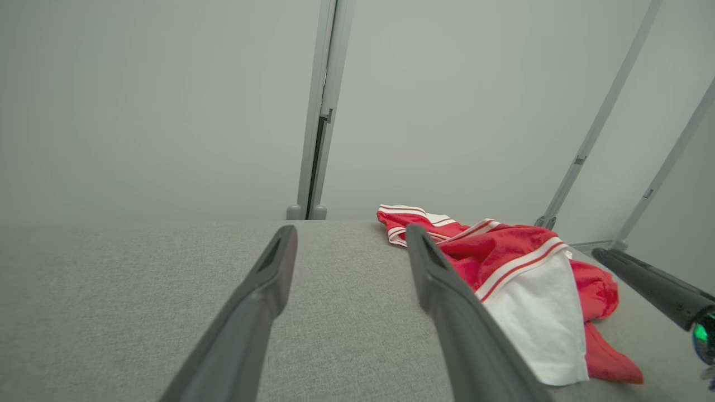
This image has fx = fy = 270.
| measured depth of pixel 235,309 | 6.9 centimetres |
| Distance (pixel 375,234, pixel 239,80) | 43.7 centimetres |
| pixel 167,144 ↔ pixel 553,352 distance | 72.1 centimetres |
| depth of pixel 473,57 | 72.7 centimetres |
| pixel 553,352 camera depth | 23.8 centimetres |
| additional distance pixel 594,173 beyond pixel 167,144 | 54.2 centimetres |
| camera-to-pixel 375,234 distance | 43.5 centimetres |
| pixel 239,80 distance from viewpoint | 56.8 centimetres |
